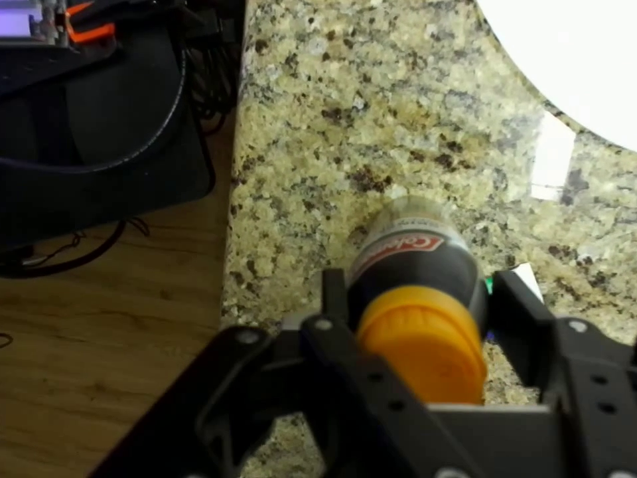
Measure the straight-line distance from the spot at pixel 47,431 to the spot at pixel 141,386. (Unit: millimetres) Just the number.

336

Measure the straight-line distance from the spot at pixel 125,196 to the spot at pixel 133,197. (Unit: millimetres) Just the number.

8

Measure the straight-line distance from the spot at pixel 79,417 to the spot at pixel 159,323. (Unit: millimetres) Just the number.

385

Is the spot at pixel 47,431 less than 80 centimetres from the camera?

No

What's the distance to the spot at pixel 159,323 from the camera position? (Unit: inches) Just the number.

50.2

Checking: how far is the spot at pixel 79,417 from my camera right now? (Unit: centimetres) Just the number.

137.2

